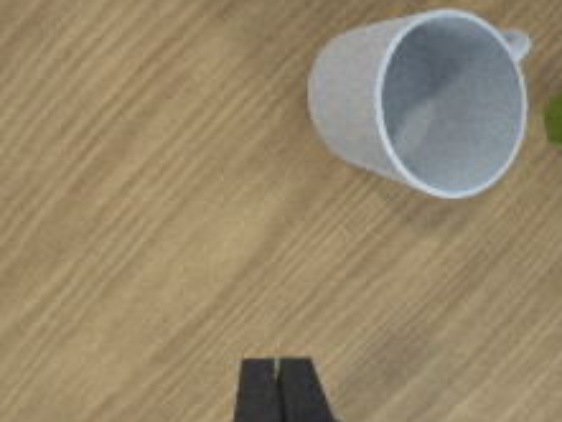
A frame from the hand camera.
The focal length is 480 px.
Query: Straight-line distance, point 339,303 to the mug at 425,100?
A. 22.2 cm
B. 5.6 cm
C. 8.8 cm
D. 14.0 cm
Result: D. 14.0 cm
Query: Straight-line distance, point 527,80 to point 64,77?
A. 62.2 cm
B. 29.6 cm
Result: B. 29.6 cm
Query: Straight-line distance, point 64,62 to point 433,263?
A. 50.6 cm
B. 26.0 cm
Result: B. 26.0 cm
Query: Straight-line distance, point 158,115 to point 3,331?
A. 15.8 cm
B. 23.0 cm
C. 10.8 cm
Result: A. 15.8 cm
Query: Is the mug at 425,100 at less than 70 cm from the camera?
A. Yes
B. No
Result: A. Yes
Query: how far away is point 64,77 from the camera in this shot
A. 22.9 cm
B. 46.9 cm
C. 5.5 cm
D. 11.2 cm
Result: A. 22.9 cm
